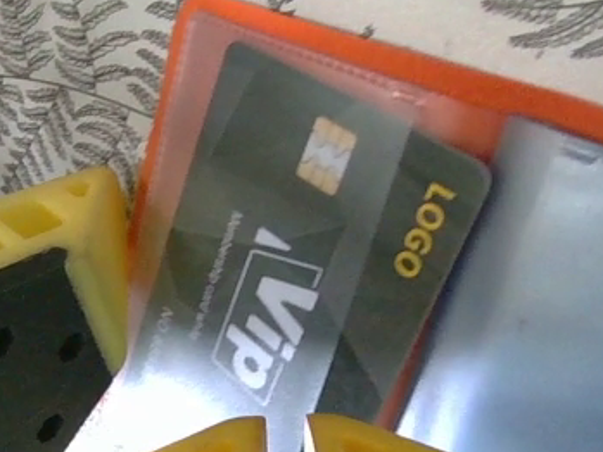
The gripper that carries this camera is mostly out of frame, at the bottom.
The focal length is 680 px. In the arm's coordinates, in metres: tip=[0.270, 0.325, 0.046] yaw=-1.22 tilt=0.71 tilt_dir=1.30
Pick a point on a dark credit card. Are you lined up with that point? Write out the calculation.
Dark credit card: pixel (386, 237)
Going straight down, the gripper lands at: (383, 386)
Error right in the picture ≈ 0.002 m
Error up in the picture ≈ 0.027 m
Picture right, in the arm's axes = (cos(yaw), sin(yaw)) = (cos(-1.22), sin(-1.22)) = (0.344, -0.939)
Picture up, in the arm's axes = (-sin(yaw), cos(yaw)) = (0.939, 0.344)
Move = error right · picture right + error up · picture up = 0.002 · (0.344, -0.939) + 0.027 · (0.939, 0.344) = (0.026, 0.007) m
Goal = tip + move = (0.270, 0.325) + (0.026, 0.007) = (0.296, 0.332) m
Distance to move = √(0.026² + 0.007²) = 0.027 m
Lined up (within 0.02 m)? 0.027 ≥ 0.02, so no
